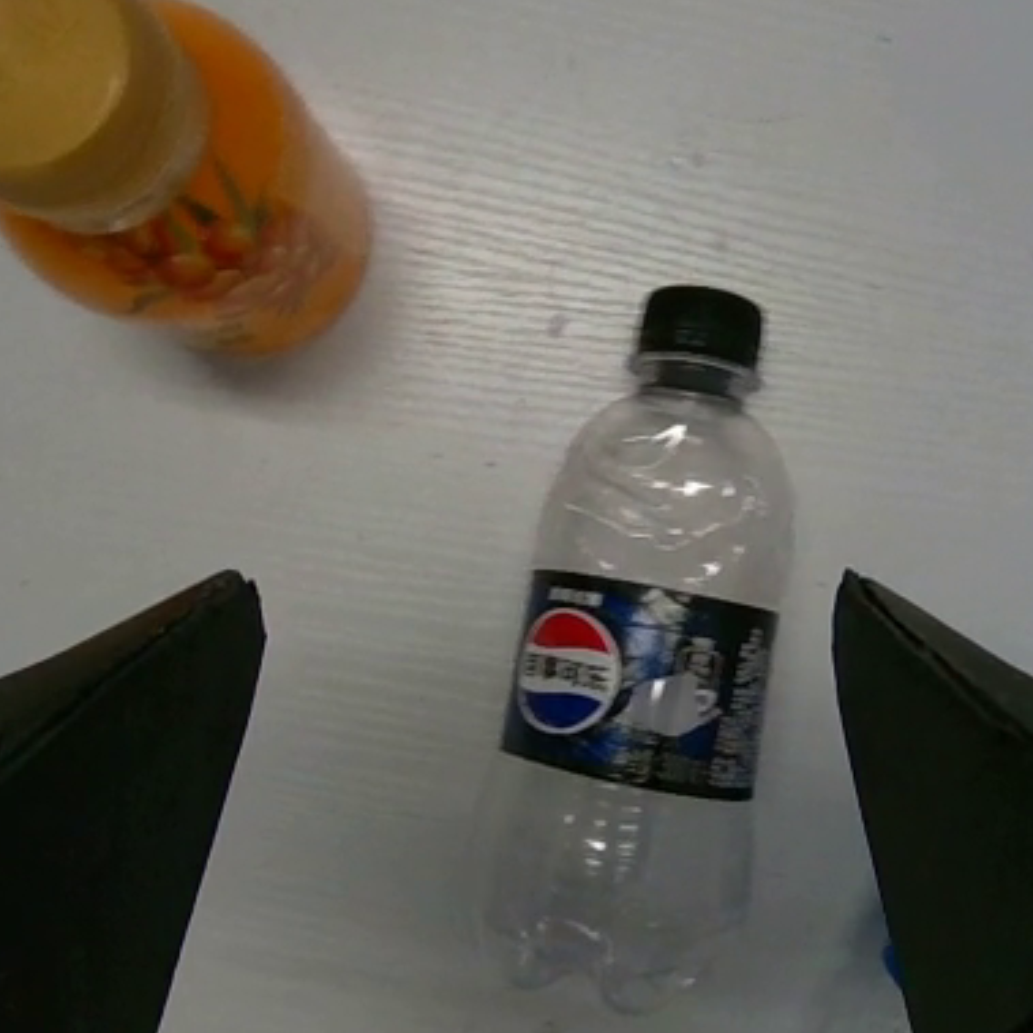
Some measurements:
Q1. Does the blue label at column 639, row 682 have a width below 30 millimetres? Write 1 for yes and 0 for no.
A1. 0

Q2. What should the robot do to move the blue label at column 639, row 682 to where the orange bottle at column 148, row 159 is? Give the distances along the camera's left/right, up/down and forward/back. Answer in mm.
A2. 81 millimetres left, 93 millimetres up and 48 millimetres back

